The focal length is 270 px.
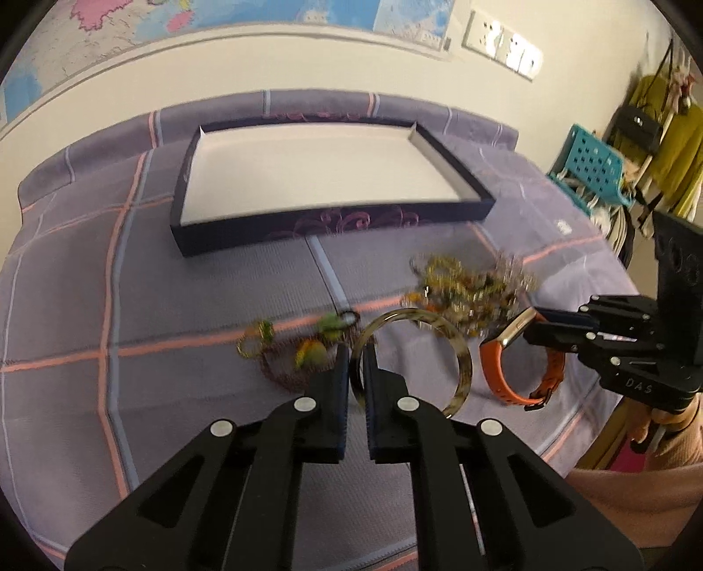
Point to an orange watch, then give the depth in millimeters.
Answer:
[498, 375], 133 millimeters

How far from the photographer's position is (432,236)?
0.771ft

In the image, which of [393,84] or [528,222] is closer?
[528,222]

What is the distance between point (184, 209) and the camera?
7.85 inches

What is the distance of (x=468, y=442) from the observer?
6.6cm

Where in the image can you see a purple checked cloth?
(88, 272)

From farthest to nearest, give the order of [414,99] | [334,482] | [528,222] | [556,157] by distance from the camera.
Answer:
[556,157] → [414,99] → [528,222] → [334,482]

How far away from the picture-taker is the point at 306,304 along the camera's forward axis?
173mm

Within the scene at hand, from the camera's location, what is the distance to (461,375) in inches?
5.00

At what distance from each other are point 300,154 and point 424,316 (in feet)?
0.757

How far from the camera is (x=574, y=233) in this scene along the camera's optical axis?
0.322 metres

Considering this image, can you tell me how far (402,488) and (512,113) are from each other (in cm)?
73.0

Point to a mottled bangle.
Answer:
(462, 374)

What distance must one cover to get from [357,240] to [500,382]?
0.148 metres

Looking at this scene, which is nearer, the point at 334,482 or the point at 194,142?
the point at 334,482

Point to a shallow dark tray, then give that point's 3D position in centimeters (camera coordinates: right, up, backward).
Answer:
(307, 229), at (-3.4, 4.1, -19.8)

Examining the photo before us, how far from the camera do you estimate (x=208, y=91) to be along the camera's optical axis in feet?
0.879

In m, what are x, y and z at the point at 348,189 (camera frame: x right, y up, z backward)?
(-0.004, 0.092, -0.251)

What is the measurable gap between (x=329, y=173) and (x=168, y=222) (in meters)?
0.165

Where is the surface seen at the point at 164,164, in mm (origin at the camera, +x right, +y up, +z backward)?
(-216, 136, -231)

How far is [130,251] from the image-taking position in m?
0.163
